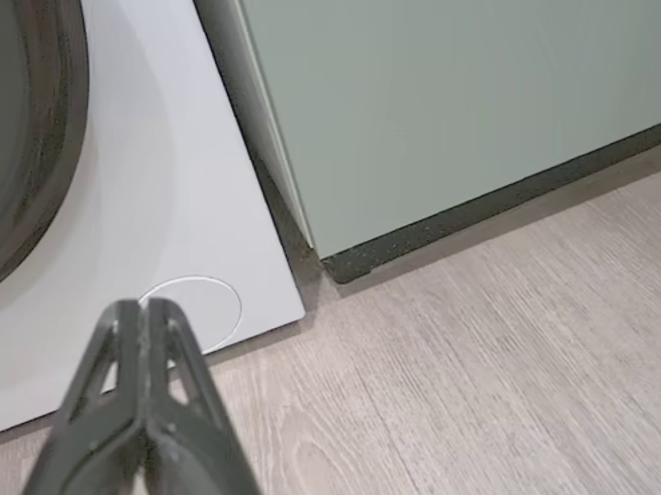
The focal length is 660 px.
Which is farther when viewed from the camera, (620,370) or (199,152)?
(620,370)

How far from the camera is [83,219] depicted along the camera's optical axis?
1.704ft

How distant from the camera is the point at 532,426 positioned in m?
0.604

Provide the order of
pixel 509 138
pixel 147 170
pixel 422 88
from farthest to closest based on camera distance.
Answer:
pixel 509 138 → pixel 422 88 → pixel 147 170

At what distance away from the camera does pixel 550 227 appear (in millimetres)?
755

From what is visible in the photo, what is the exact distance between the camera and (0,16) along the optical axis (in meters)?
0.369

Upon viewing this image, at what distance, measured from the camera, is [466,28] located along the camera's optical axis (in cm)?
56.6

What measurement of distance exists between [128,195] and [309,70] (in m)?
0.176

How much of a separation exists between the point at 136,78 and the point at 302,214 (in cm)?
21.7

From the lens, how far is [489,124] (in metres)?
0.636

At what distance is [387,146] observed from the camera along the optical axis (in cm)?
60.8

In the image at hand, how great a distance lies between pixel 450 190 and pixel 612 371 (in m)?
0.198

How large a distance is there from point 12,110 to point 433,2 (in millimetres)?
331

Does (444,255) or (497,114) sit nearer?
(497,114)

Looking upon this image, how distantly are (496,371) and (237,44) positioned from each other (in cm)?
36.6

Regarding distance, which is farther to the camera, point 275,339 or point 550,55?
point 275,339

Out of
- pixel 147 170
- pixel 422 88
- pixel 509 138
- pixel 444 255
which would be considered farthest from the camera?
pixel 444 255

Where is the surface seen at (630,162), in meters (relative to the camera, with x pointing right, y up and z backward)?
(0.306, 0.092, -0.801)

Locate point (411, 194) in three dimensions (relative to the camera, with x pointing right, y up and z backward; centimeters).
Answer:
(7.1, 5.0, -65.6)

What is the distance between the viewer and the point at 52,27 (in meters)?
0.380

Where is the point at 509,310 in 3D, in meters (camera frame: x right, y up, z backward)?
(0.160, -0.058, -0.692)

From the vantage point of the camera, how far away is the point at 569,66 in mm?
630

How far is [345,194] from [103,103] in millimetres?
247
